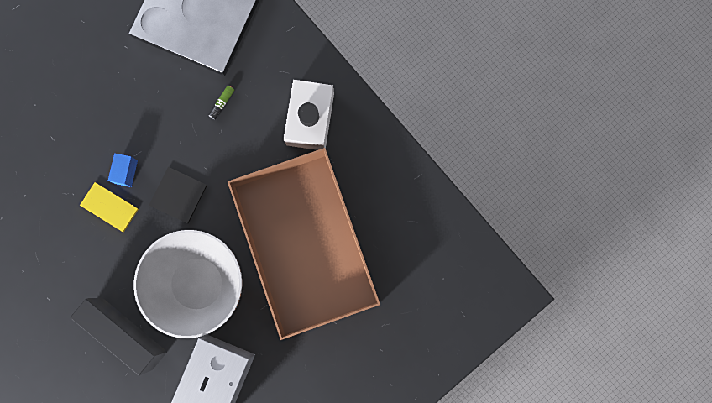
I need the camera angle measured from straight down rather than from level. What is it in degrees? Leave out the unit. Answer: 6
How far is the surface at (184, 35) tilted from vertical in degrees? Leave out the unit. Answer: 90
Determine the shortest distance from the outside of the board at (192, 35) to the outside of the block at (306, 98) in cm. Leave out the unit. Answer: 9
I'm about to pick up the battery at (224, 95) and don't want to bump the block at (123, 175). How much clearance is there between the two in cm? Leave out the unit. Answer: 10
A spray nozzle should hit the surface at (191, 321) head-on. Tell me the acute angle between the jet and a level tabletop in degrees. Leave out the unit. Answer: 41
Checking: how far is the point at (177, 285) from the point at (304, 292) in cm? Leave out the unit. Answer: 15
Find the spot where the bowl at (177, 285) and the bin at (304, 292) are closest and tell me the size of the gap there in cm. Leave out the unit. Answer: 2
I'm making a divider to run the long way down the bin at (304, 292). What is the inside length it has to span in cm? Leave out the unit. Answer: 19
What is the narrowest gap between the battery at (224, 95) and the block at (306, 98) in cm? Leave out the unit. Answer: 7
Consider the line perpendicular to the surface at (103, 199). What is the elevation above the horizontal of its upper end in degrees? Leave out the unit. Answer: 90
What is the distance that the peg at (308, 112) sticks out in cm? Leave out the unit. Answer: 2
